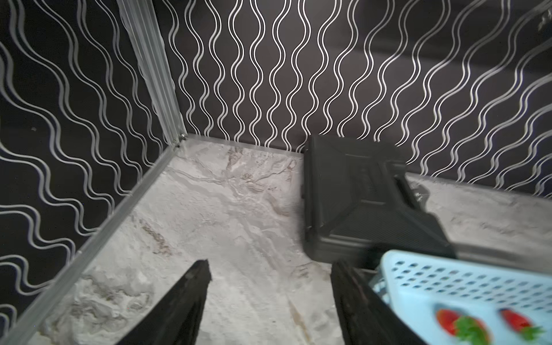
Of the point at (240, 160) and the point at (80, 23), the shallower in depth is the point at (80, 23).
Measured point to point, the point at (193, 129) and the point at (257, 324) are 423 millimetres apart.
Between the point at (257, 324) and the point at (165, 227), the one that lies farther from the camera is the point at (165, 227).
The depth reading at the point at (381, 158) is 379 millimetres.
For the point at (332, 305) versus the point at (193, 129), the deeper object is the point at (193, 129).
